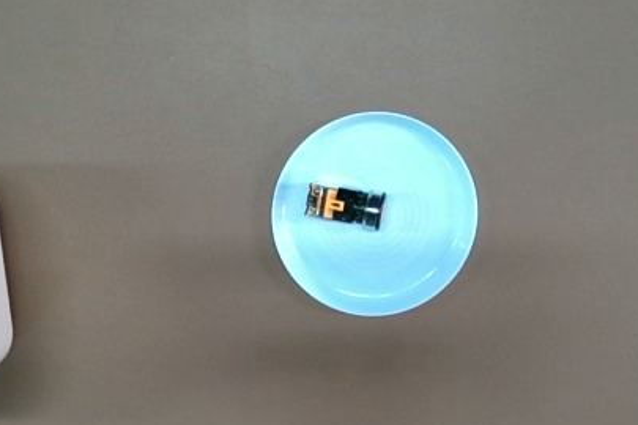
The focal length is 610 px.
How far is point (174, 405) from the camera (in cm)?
62.0
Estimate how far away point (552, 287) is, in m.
0.574
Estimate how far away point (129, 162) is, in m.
0.556
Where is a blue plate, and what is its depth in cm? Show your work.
Pixel: (370, 273)
Opposite edges: (273, 214), (476, 214)
Size in the image = 476 − 273 = 203 px
Real size ≈ 18.2 cm
Depth = focal length × real size ÷ size in the image = 610 × 18.2 ÷ 203 = 54.7 cm
